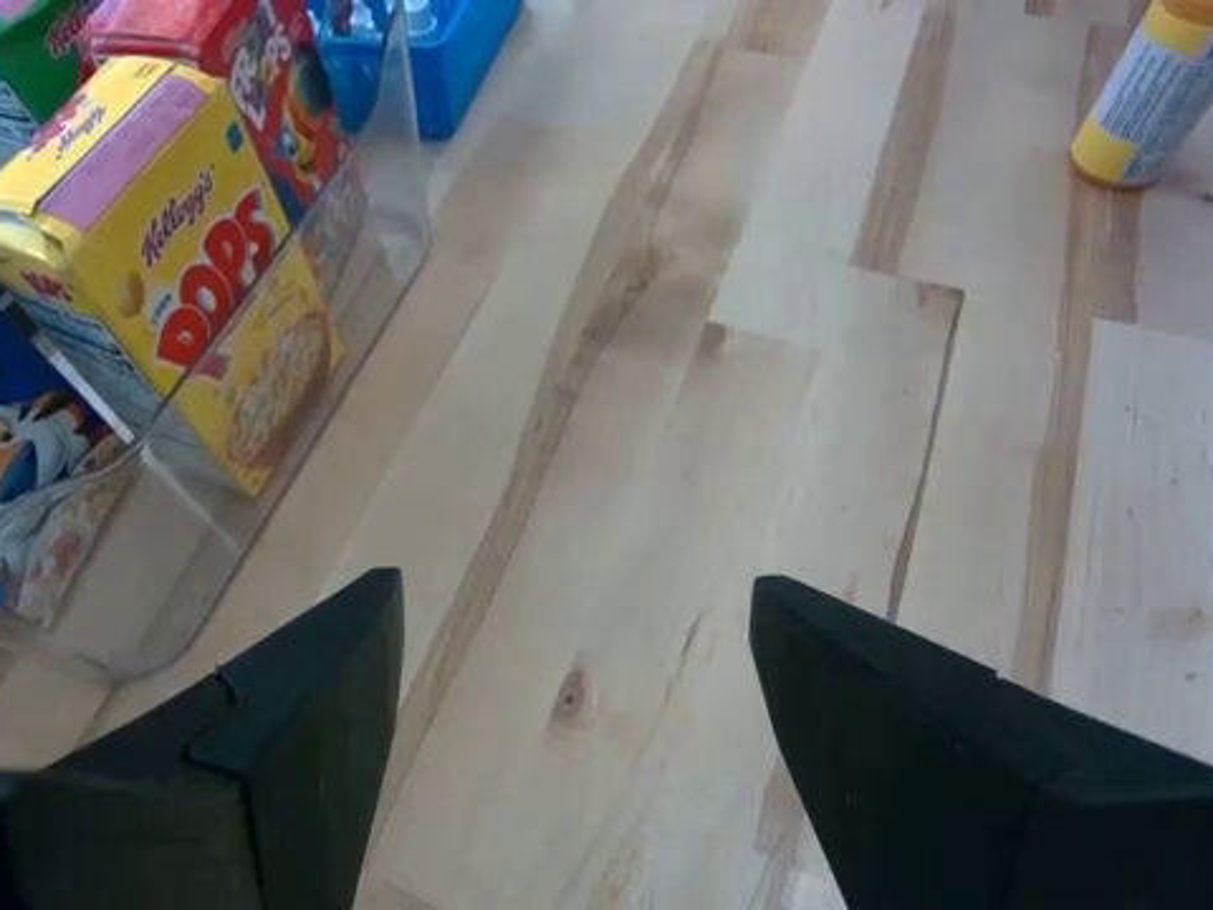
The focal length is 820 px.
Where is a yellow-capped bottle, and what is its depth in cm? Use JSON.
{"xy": [1151, 109], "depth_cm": 29.7}
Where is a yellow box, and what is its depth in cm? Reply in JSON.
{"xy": [125, 226], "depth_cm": 20.7}
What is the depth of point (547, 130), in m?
0.387
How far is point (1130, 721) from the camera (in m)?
0.225
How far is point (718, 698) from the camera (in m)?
0.243
